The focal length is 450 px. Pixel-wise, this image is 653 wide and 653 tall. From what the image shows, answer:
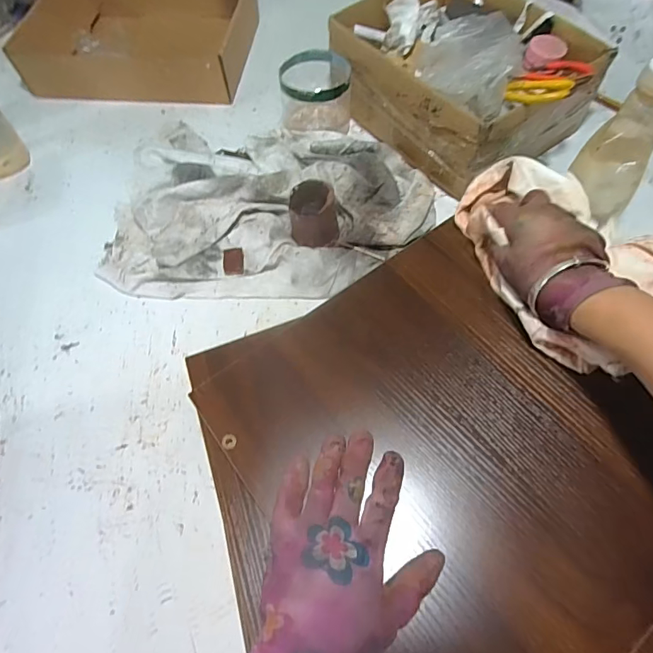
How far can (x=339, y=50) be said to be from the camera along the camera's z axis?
0.647 metres

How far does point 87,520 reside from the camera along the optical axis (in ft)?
1.474

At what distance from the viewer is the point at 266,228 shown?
0.604 metres

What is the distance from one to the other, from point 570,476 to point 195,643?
0.346m

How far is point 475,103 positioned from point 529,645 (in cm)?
57.5

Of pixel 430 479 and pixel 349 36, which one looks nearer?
pixel 430 479

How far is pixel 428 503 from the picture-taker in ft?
1.127

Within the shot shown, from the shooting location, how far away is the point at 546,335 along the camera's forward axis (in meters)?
0.381

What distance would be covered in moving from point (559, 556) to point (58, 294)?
24.28 inches

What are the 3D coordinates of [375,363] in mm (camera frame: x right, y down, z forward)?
(45, 33, 406)

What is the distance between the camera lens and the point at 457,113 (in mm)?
546

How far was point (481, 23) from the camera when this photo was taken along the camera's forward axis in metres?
0.587

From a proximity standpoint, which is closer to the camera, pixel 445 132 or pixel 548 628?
pixel 548 628

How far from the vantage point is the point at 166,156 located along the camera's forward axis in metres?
0.680

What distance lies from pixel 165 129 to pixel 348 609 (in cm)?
73.5

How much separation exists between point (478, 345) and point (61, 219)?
0.614m

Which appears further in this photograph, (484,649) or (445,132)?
(445,132)

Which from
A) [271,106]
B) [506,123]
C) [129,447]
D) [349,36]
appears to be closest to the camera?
[129,447]

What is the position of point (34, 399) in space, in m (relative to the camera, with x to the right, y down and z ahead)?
(-0.340, 0.085, 0.522)

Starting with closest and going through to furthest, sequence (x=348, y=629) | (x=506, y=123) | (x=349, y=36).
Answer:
(x=348, y=629) < (x=506, y=123) < (x=349, y=36)

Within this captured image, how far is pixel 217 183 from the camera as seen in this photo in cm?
61.6

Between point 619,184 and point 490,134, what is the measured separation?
0.505ft

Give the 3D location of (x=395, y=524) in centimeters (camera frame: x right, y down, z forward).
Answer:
(5.2, 14.9, 33.8)
